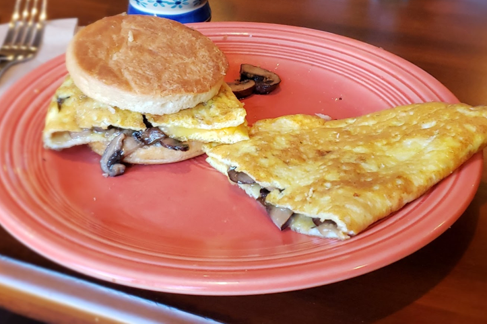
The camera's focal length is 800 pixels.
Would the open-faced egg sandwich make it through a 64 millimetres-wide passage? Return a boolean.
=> False
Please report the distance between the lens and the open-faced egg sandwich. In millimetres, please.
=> 408
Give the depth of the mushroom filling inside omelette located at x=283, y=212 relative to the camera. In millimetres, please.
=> 382
